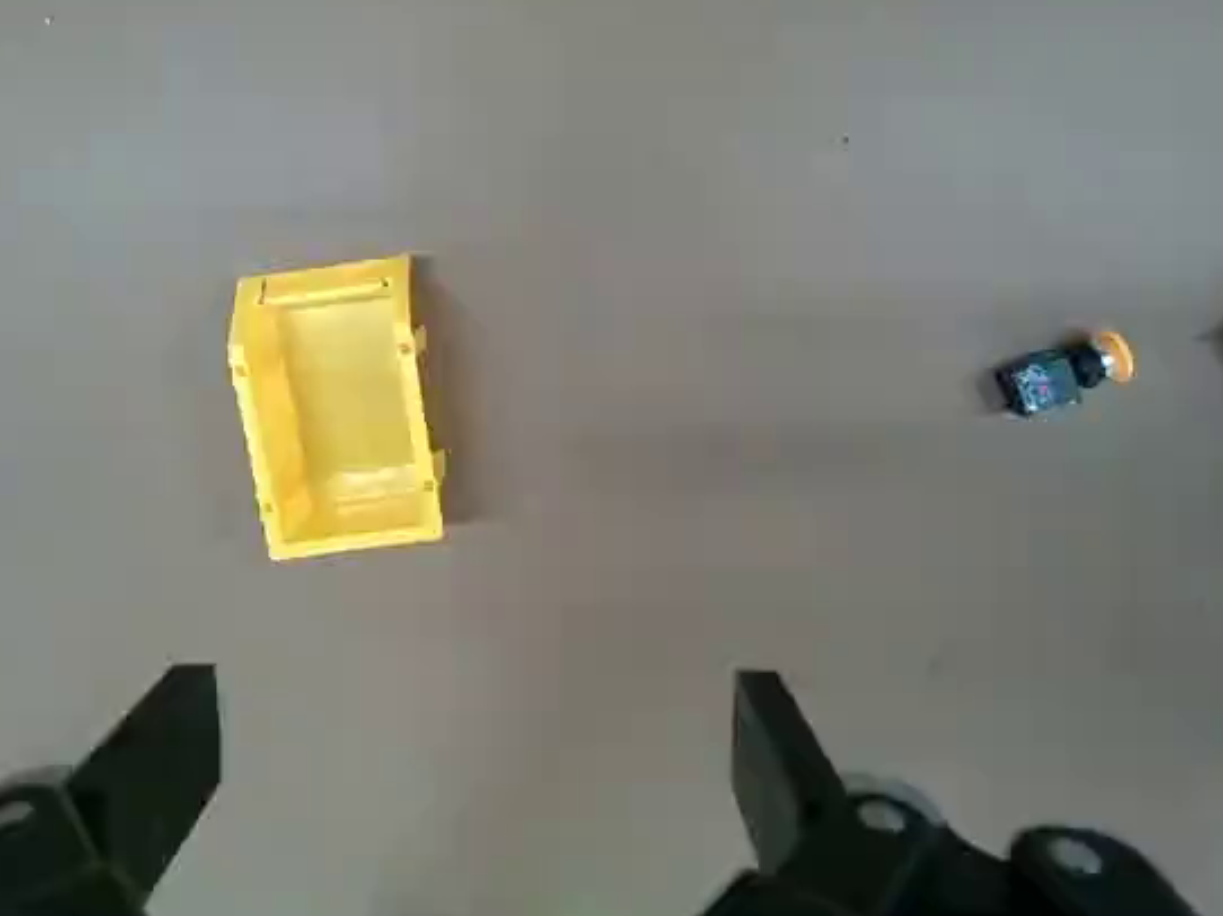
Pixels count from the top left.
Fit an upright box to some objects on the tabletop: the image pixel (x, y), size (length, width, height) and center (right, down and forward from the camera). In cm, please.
1. small toy figure: [1032, 384], [8.3, 3.9, 2.8], [31.4, -6.1, 64.0] cm
2. yellow plastic bin: [323, 362], [17.8, 11.9, 7.5], [-17.6, -3.6, 56.7] cm

